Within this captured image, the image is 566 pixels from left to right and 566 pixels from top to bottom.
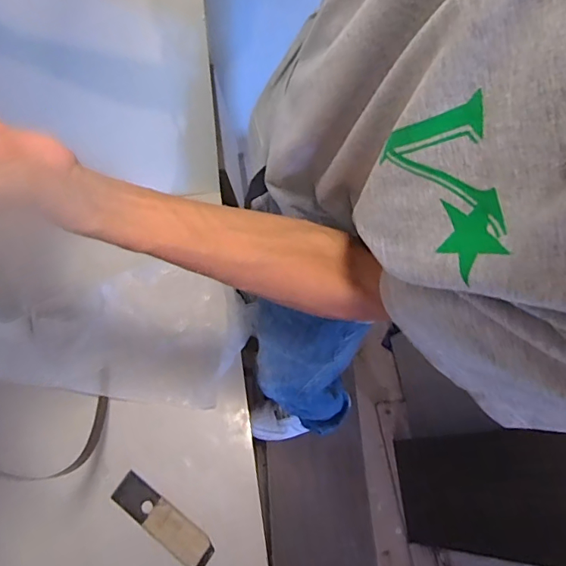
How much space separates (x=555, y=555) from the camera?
3.788 feet

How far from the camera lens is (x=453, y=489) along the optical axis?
1503mm

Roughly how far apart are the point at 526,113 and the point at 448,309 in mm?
126

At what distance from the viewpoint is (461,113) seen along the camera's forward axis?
0.671 feet

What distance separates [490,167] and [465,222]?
0.101ft

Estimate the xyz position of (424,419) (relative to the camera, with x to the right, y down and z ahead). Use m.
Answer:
(0.470, 0.455, 1.635)

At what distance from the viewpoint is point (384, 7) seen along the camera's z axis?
22.1 cm

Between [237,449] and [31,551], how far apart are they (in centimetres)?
35.6

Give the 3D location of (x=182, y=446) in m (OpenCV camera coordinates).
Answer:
(-0.173, 0.279, 0.806)

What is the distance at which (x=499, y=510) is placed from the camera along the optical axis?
134.6cm

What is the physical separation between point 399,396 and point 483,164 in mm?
1627

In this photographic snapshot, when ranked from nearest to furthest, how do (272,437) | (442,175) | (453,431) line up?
(442,175) < (272,437) < (453,431)

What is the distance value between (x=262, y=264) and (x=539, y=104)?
220mm

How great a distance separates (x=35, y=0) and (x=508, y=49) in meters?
0.558

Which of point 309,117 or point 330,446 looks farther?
point 330,446

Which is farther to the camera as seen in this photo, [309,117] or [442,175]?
[309,117]

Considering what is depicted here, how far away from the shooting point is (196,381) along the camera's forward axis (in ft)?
2.629

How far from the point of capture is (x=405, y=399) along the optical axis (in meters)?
1.715

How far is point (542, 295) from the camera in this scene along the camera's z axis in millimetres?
195

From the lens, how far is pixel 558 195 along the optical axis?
0.181m

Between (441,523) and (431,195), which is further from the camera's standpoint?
(441,523)

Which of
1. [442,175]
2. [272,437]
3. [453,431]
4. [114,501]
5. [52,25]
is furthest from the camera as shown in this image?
[453,431]

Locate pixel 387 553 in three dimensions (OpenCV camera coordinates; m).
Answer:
(0.328, 0.856, 1.551)
